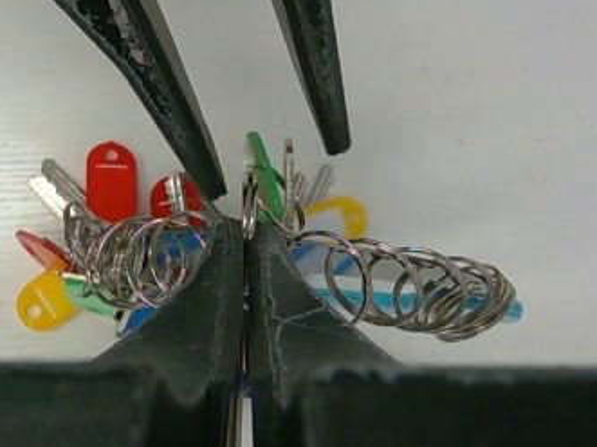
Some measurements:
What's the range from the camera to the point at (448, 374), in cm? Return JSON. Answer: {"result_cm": 4}
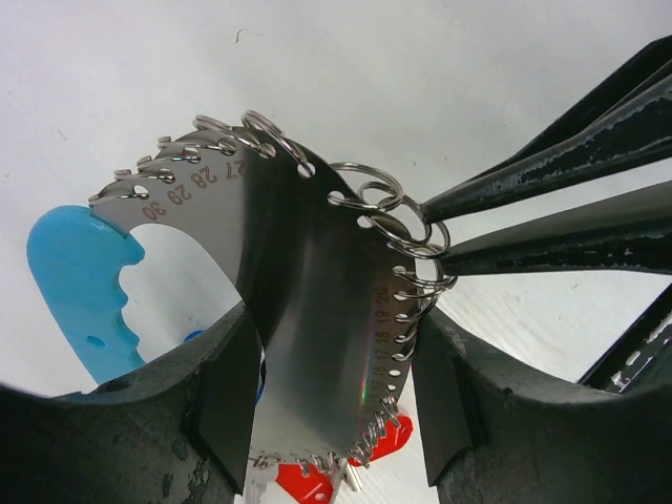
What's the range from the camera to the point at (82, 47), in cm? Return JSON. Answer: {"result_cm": 24}
